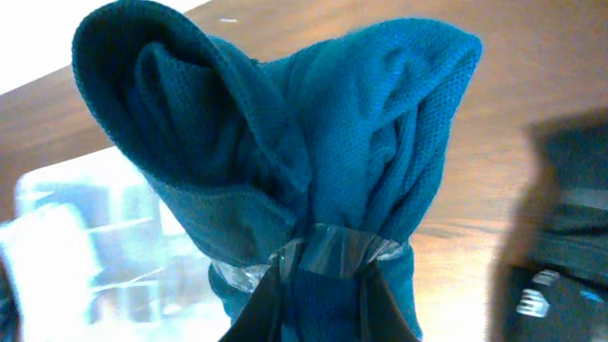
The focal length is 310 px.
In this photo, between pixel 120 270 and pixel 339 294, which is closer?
pixel 339 294

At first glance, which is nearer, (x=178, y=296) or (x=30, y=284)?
(x=178, y=296)

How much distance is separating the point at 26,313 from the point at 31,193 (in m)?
0.237

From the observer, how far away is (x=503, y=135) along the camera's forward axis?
34.1cm

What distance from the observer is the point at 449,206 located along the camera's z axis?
355 mm

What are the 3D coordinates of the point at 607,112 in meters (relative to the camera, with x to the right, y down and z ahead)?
(0.310, -0.058, 0.309)

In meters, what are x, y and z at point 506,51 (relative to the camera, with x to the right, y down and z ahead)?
(0.233, -0.134, 0.346)

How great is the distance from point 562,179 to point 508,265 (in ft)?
0.343

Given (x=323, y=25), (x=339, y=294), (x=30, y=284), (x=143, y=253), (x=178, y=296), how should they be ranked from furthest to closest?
(x=30, y=284), (x=143, y=253), (x=178, y=296), (x=323, y=25), (x=339, y=294)

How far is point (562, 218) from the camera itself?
30.2cm

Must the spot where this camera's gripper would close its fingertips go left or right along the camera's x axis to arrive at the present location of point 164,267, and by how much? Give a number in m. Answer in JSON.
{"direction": "left", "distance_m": 0.222}

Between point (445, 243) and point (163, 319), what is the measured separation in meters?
0.440

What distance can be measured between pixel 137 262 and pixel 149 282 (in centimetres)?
4.2

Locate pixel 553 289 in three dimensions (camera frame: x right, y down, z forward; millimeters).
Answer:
(248, 117, 300)

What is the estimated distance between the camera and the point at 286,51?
45.0cm

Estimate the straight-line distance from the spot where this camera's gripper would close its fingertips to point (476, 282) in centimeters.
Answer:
32.6

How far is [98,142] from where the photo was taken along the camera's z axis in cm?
58.3

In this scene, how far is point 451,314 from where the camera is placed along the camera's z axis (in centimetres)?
34.6

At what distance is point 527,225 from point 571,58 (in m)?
0.183

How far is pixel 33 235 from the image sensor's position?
1.808 feet

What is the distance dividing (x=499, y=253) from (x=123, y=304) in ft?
1.893

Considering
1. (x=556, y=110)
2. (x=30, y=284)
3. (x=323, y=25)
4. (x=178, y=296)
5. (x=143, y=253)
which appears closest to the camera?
(x=556, y=110)

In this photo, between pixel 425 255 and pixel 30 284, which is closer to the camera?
pixel 425 255

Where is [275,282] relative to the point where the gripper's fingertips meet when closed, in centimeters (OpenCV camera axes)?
(-0.6, -0.6, -1.6)

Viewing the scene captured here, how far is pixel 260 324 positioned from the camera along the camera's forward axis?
0.061 metres

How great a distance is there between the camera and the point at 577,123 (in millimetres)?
317

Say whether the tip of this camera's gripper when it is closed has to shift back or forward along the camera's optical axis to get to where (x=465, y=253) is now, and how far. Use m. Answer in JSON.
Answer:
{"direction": "forward", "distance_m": 0.251}
